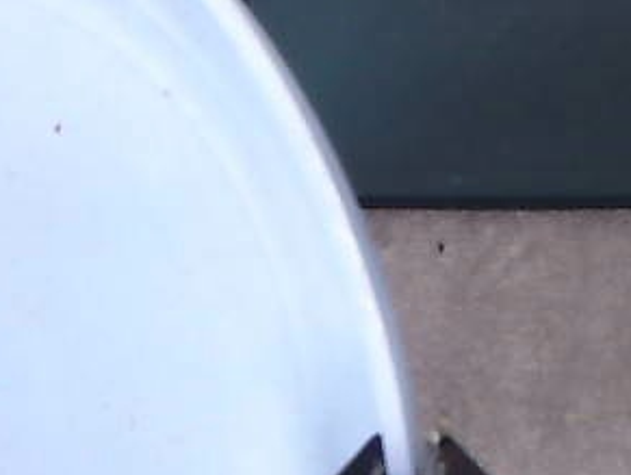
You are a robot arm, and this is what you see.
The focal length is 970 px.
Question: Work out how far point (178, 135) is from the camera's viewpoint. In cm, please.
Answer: 14.8 cm.

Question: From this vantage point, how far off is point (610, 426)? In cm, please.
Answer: Somewhere near 32.3 cm.

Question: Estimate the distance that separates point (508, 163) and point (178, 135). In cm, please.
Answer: The distance is about 24.7 cm.

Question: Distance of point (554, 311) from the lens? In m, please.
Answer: The depth is 0.347 m.

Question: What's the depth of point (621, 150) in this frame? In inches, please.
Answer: It's 14.1 in away.

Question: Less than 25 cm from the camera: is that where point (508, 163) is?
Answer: no

